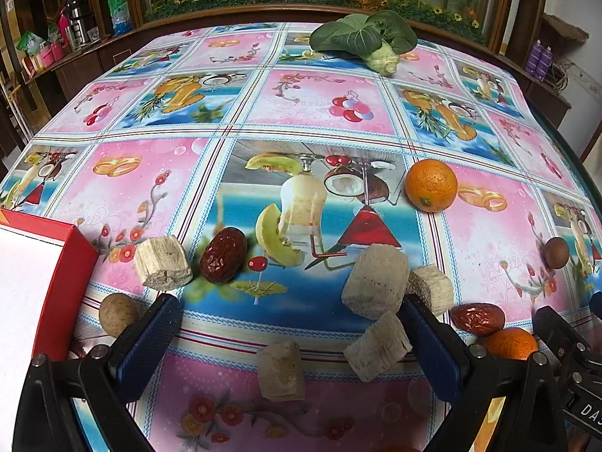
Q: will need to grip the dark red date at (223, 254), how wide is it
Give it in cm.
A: Looks like 1.9 centimeters.
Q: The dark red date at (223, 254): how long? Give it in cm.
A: around 2.8 centimeters
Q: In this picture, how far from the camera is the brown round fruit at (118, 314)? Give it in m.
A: 0.088 meters or so.
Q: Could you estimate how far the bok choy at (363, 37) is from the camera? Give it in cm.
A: Maybe 25.3 centimeters.
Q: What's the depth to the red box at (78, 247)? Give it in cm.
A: Its depth is about 10.3 centimeters.
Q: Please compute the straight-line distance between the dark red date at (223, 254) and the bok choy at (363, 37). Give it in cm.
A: About 30.5 centimeters apart.
